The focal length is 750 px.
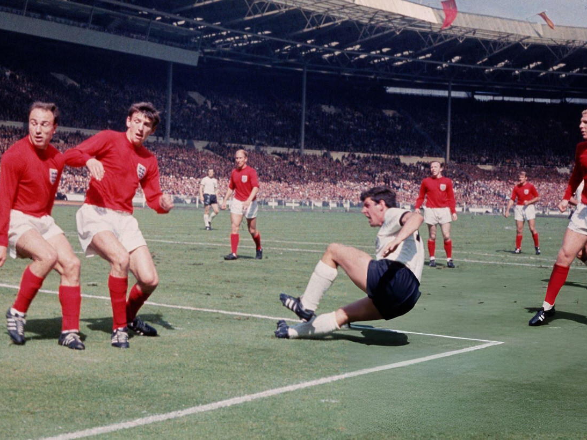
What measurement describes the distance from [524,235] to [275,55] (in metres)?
38.6

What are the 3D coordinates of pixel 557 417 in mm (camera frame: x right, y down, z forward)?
(1673, 1250, 4764)

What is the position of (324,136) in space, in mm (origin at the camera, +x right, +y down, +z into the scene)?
(2810, -7717, 68901)

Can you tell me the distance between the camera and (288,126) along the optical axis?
67.9m

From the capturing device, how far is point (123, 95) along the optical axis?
59.6 meters

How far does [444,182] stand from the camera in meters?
16.2

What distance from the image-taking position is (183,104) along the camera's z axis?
63.4 m

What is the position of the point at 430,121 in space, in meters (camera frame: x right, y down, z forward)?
(13.50, -9.77, 74.05)

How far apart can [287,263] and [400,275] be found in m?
8.16

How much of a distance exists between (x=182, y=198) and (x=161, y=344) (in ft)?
134

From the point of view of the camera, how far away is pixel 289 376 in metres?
5.59

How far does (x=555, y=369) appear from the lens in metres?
6.19

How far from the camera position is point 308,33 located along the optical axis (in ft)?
193

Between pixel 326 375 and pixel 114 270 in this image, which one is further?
pixel 114 270

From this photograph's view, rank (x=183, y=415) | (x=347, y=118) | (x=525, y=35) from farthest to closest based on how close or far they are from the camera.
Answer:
(x=347, y=118) → (x=525, y=35) → (x=183, y=415)

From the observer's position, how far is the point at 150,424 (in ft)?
14.1

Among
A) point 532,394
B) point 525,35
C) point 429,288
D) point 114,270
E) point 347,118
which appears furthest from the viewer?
point 347,118

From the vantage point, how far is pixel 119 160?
711cm

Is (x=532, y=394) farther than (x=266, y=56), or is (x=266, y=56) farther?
(x=266, y=56)

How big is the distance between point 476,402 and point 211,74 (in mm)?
65455

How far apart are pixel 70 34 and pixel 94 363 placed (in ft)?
160

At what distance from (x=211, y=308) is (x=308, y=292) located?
82.8 inches

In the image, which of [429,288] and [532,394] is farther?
[429,288]
